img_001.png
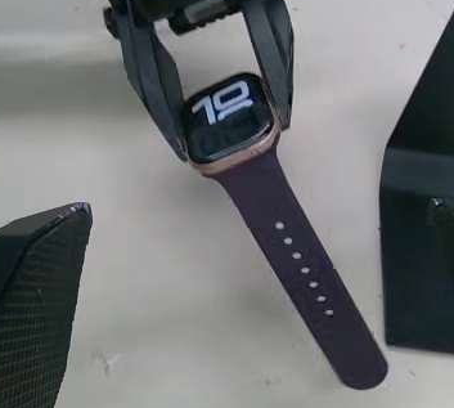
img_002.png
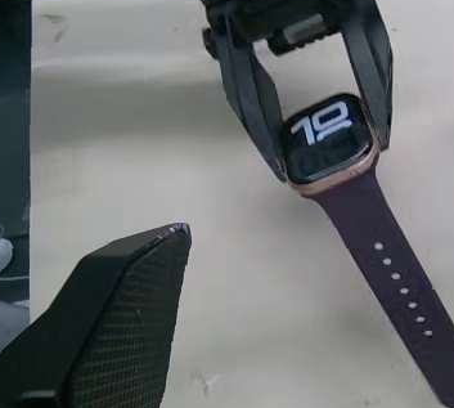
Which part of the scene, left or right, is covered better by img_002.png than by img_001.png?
Left
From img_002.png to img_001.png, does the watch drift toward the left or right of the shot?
Left
